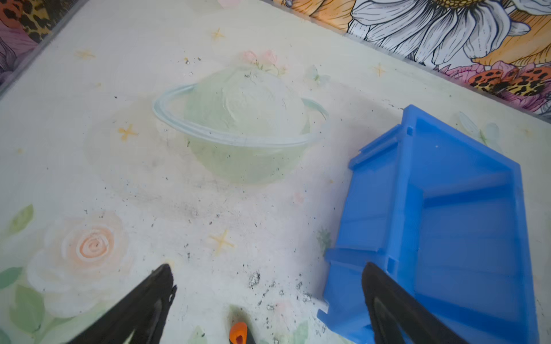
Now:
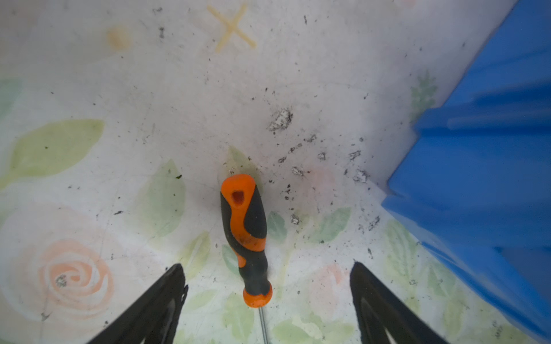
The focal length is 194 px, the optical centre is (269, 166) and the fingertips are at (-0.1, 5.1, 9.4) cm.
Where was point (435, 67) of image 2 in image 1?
[325, 223]
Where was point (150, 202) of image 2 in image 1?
out of view
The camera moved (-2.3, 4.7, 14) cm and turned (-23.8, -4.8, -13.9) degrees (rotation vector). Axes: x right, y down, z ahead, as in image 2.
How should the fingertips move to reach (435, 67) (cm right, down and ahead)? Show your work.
Match in image 1: (325, 223)
Lens distortion: small
Corrected for the turn = (325, 223) rotated by (23.8, 4.8, 13.9) degrees = (335, 155)
Disparity in x = 335 - 435 = -100 px
Pixels from centre = 335 - 269 = 66 px
Depth = (focal length * move right - pixels from centre * move ahead) / disparity = (194 * (-2.3) - 66 * 14) / (-100) = (-446.2 - 924) / (-100) = -1370.2 / (-100) = 13.7 cm
Right of the camera ≈ 11.8 cm
Down from the camera ≈ -6.5 cm
From the fingertips = (right, down, depth) - fingertips = (11.8, -6.5, 13.7) - (-0.1, 5.1, 9.4) = (11.9, -11.6, 4.3) cm
Would the fingertips close on that exact spot? no
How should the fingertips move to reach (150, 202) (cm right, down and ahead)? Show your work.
Match in image 1: out of view, so can't triangulate
Depth by eye ≈ 12.2 cm
Right of the camera = (x - centre x) * depth / focal length = (150 - 269) * 12.2 / 194 = -7.5 cm
Down from the camera = (y - centre y) * depth / focal length = (202 - 166) * 12.2 / 194 = 2.3 cm
From the fingertips = (right, down, depth) - fingertips = (-7.5, 2.3, 12.2) - (-0.1, 5.1, 9.4) = (-7.4, -2.8, 2.8) cm
Would the fingertips close on that exact spot? no
